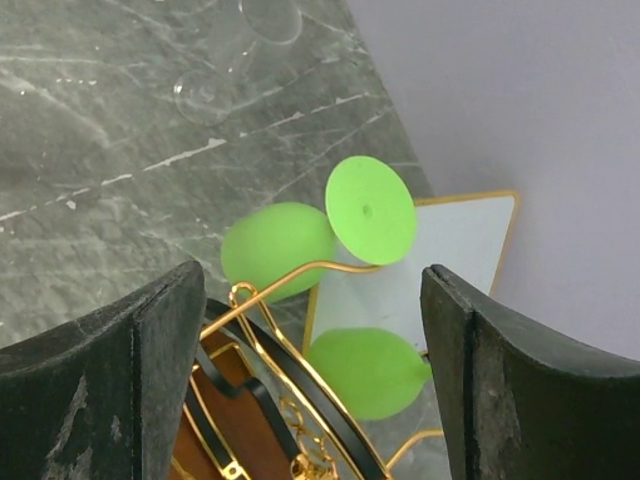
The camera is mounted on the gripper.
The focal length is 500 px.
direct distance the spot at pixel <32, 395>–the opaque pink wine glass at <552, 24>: opaque pink wine glass not found
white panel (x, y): <463, 245>
